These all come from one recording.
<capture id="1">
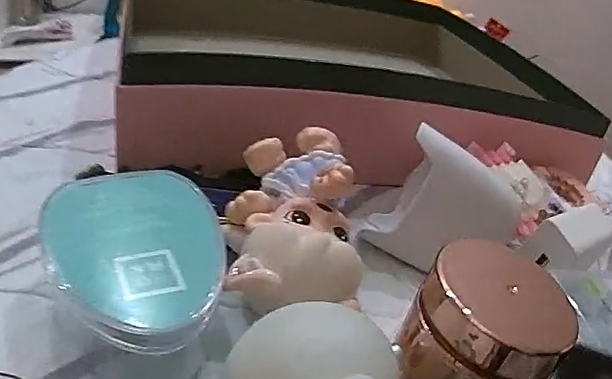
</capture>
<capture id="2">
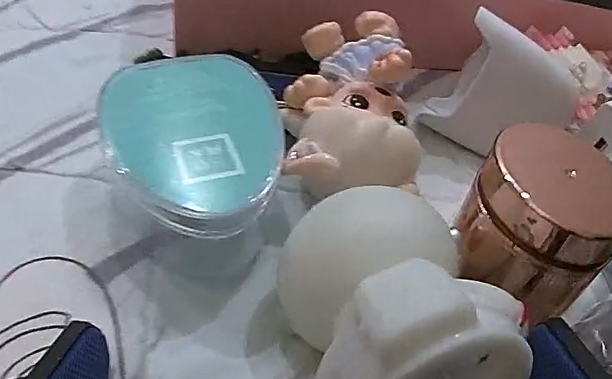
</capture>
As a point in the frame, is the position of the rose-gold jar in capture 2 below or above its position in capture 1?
above
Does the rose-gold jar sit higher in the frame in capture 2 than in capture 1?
yes
